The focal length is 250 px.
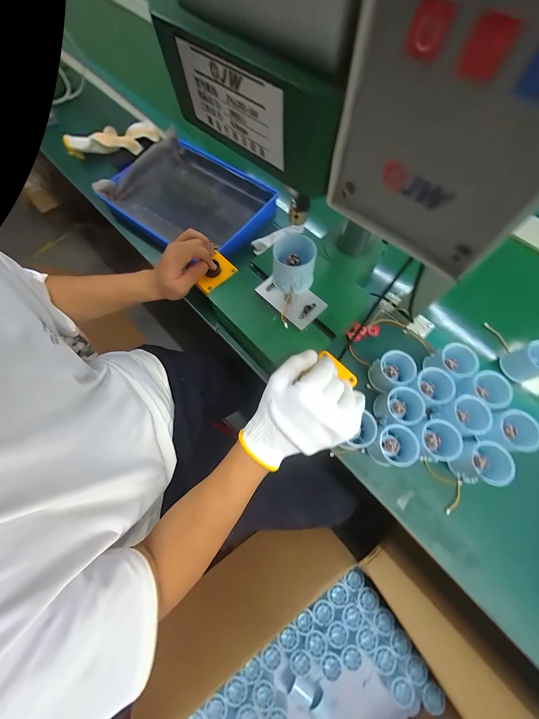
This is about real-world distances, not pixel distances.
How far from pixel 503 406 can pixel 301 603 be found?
1.962 ft

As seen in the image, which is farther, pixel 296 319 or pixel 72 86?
pixel 72 86

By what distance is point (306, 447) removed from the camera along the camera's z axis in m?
0.31

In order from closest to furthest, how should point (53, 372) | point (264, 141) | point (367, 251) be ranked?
point (264, 141) < point (53, 372) < point (367, 251)

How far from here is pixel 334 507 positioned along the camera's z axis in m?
0.47

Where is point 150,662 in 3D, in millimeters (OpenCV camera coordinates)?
(-113, 286, 240)

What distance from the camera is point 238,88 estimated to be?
0.12 m

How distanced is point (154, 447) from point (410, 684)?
910 mm

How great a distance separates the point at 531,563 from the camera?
1.100 ft

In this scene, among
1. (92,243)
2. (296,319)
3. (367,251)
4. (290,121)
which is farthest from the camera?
(92,243)

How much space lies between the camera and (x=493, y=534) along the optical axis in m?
0.35

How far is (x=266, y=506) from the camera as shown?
1.651ft

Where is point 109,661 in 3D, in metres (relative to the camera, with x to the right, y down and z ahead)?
(-0.129, 0.243, 0.205)

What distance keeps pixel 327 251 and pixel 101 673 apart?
1.763 feet

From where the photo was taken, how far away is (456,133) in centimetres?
14.0

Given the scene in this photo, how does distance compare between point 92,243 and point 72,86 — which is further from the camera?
point 92,243

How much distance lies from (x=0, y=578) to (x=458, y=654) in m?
0.83

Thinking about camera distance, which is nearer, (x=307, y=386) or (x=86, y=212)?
(x=307, y=386)

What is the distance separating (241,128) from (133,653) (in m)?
0.41

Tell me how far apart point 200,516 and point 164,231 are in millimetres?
555

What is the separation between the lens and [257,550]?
2.208 feet

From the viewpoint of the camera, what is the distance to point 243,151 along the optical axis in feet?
0.52

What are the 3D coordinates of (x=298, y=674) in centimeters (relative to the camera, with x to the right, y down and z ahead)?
(7.6, 82.0, 66.3)
